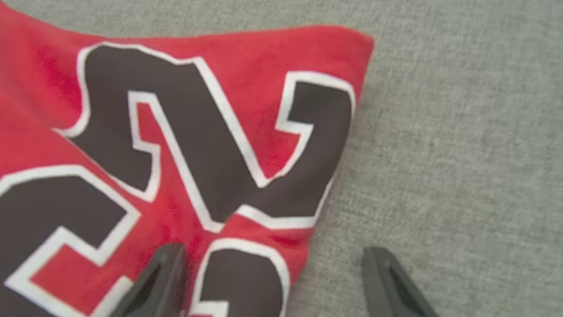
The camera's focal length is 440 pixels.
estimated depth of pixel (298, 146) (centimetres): 11
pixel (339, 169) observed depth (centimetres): 12
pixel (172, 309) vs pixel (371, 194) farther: pixel (371, 194)
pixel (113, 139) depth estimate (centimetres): 12
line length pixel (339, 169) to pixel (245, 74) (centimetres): 3
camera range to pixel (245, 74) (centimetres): 12
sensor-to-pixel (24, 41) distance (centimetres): 13
